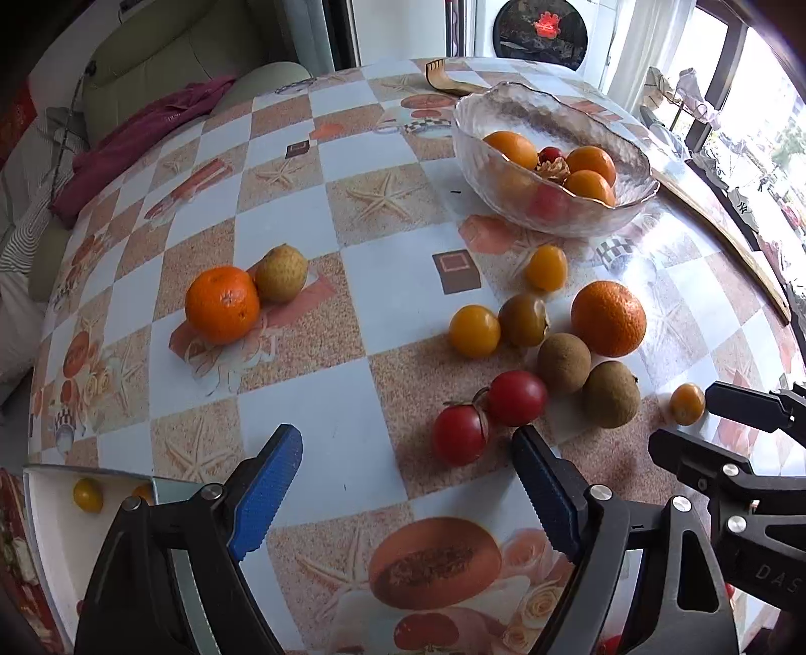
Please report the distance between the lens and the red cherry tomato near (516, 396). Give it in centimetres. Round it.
11 centimetres
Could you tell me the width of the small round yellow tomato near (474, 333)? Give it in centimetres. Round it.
2 centimetres
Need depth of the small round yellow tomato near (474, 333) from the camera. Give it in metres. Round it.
0.12 metres
